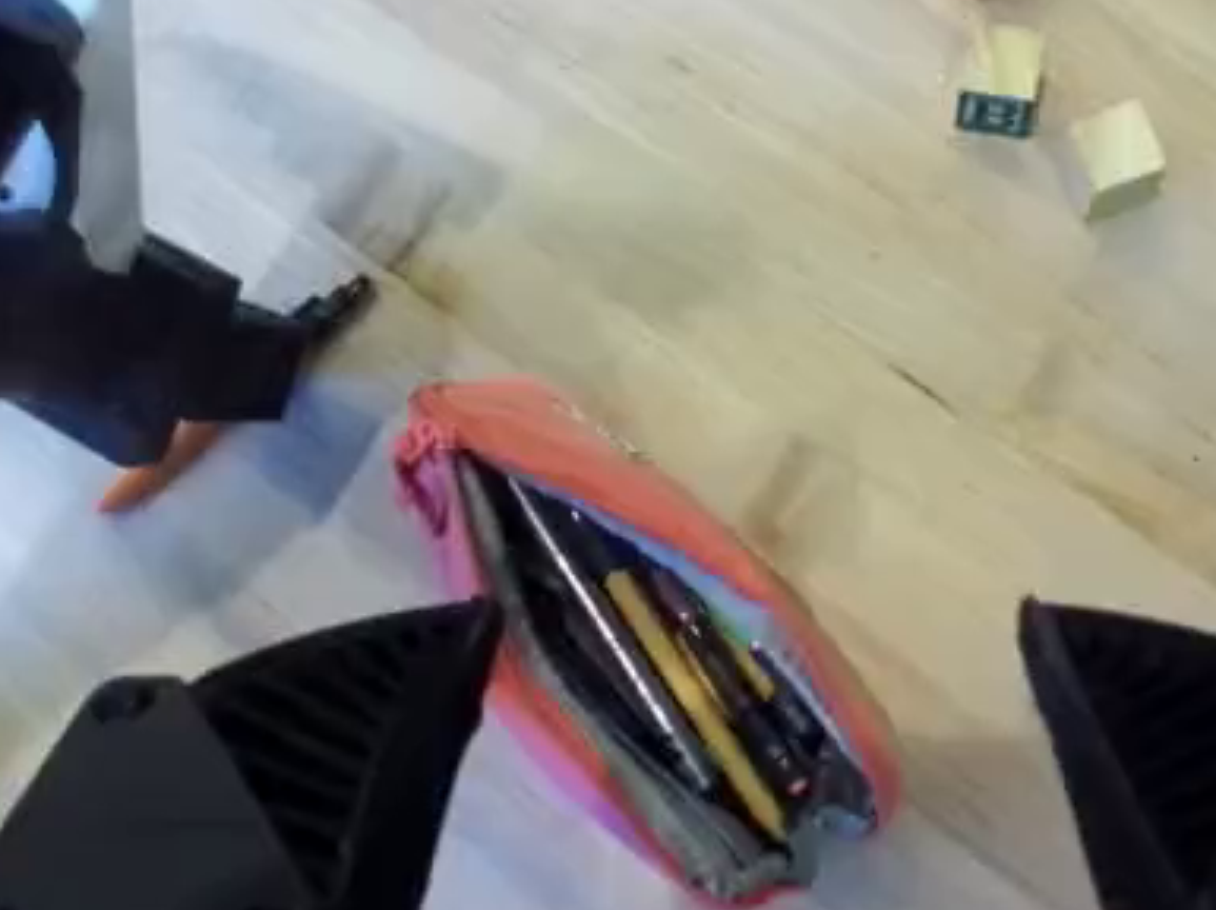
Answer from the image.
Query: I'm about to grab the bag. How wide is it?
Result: approximately 9.5 cm
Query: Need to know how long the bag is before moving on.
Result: approximately 20.0 cm
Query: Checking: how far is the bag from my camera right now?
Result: approximately 40.6 cm
